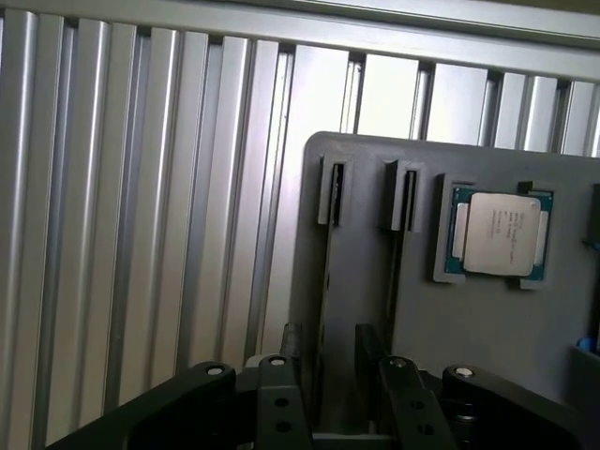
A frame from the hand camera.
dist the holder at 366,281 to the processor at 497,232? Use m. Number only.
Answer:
0.073
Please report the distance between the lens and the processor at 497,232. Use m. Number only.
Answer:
0.192
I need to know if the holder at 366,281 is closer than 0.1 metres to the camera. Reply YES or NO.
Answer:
NO
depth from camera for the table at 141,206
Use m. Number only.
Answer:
0.210
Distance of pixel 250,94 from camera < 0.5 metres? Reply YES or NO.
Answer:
YES
